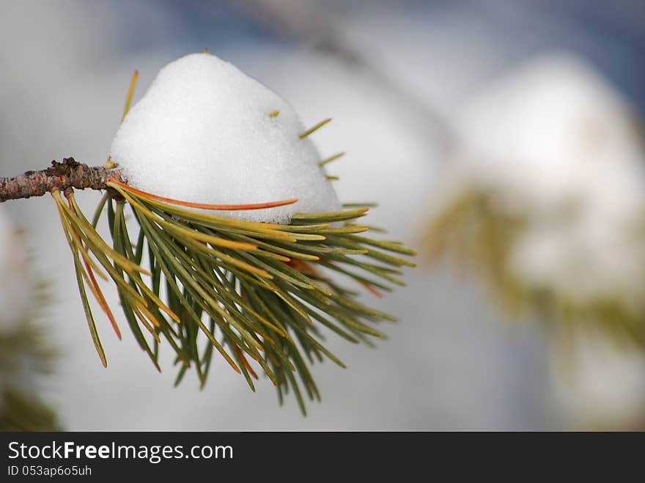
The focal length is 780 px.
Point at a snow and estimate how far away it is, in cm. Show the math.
Location: (220, 144)
Endpoints: (133, 108), (333, 187)
Apparent size = √((333 − 133)² + (187 − 108)²) = 215 px
Real size ≈ 4.6 cm
Distance from the camera = focal length × real size / apparent size = 780 × 4.6 / 215 = 16.7 cm
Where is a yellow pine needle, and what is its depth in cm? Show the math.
Location: (130, 94)
Endpoints: (122, 120), (136, 70)
Apparent size = √((136 − 122)² + (120 − 70)²) = 52 px
Real size ≈ 1.2 cm
Distance from the camera = focal length × real size / apparent size = 780 × 1.2 / 52 = 18.0 cm
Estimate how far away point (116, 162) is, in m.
0.164
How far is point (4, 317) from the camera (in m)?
0.199
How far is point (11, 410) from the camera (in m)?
0.201
